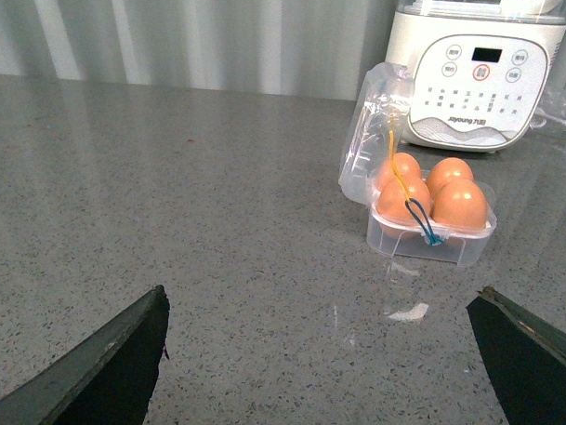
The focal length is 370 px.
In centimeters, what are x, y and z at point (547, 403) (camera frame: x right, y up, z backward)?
(5.5, -3.9, -7.5)

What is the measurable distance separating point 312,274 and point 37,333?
0.187 metres

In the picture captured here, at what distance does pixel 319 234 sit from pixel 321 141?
241 millimetres

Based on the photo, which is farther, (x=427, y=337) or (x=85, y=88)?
(x=85, y=88)

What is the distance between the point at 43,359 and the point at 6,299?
67 mm

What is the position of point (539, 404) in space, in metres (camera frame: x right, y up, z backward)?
(0.055, -0.041, -0.077)

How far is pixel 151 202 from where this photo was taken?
0.371 meters

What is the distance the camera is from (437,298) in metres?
0.269

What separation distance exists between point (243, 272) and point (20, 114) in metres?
0.528

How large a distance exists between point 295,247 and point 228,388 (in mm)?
138

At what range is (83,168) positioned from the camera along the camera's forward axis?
0.431 meters

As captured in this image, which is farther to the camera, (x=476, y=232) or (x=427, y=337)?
(x=476, y=232)

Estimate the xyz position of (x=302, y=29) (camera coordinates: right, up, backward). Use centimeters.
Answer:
(3.7, 34.4, -70.2)

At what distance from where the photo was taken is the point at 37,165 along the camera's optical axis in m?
0.434

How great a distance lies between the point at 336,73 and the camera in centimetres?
73.5

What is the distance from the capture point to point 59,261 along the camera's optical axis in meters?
0.287

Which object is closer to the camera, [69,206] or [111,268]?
[111,268]

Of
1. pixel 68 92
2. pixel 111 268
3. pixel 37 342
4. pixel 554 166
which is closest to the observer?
pixel 37 342

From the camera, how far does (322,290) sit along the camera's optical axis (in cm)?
27.1

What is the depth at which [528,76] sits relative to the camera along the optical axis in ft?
1.442

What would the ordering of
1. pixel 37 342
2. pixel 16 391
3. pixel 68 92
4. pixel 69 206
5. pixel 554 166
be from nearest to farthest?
pixel 16 391, pixel 37 342, pixel 69 206, pixel 554 166, pixel 68 92

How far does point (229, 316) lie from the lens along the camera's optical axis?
0.807 feet

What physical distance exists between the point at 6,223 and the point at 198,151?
22.9 cm
